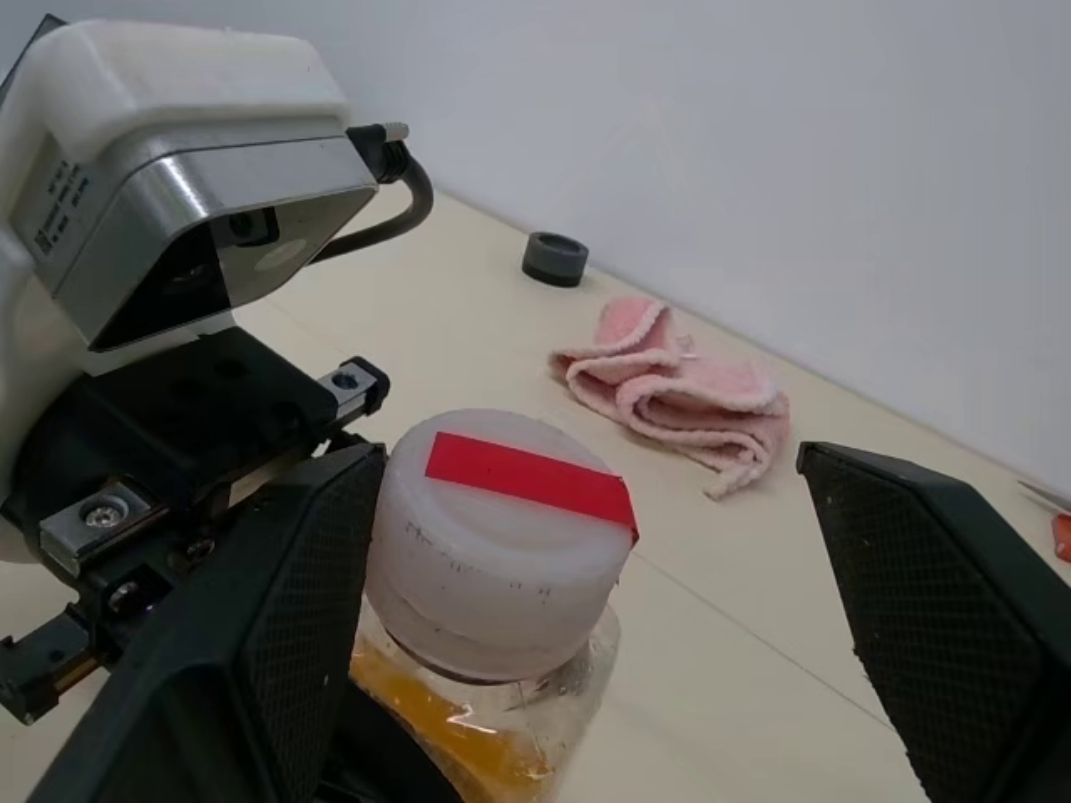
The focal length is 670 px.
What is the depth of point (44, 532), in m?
0.102
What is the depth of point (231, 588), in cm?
6.2
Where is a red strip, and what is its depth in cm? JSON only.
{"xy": [466, 460], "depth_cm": 10.3}
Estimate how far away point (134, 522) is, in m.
0.108
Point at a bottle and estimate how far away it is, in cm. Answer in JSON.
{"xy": [489, 634], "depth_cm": 9.3}
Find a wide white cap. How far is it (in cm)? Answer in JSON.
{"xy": [489, 584], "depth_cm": 9.0}
